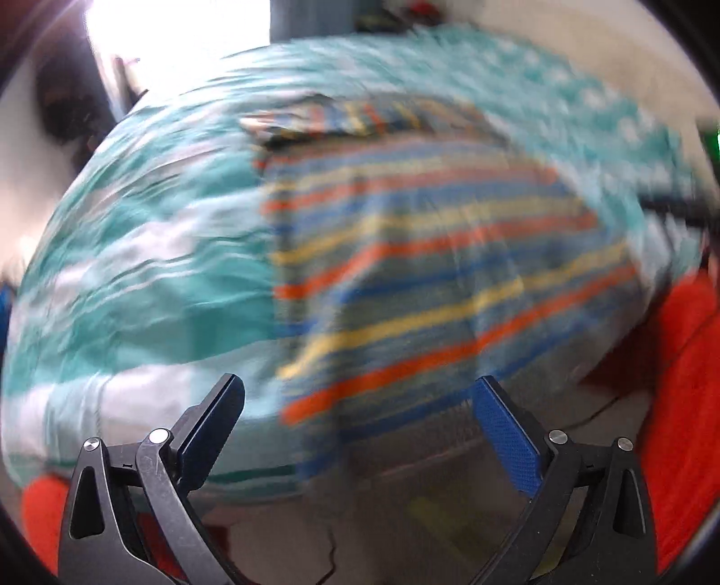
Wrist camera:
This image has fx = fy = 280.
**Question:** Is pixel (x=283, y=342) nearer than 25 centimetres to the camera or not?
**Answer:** Yes.

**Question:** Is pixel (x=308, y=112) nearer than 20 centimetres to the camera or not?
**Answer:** No.

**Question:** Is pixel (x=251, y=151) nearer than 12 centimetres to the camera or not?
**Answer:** No.

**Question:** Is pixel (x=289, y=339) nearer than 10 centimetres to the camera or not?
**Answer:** No.

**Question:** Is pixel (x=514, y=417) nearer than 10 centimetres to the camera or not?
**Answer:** Yes.

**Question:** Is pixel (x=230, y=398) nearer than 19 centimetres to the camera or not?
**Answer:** Yes.

